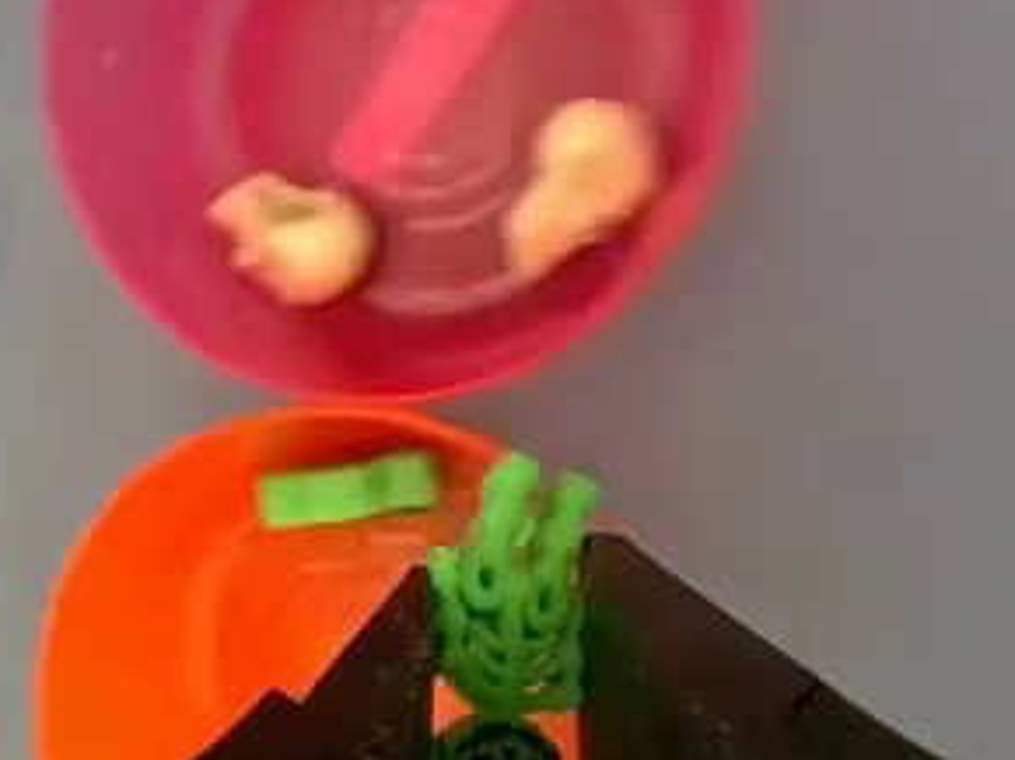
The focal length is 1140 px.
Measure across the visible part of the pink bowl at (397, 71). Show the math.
Real size ~ 12.1 cm
Opposite edges: (43, 80), (743, 80)
Size in pixels = 743 - 43 = 700 px
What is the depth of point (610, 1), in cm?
20.9
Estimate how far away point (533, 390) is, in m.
0.223
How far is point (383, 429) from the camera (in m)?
0.211
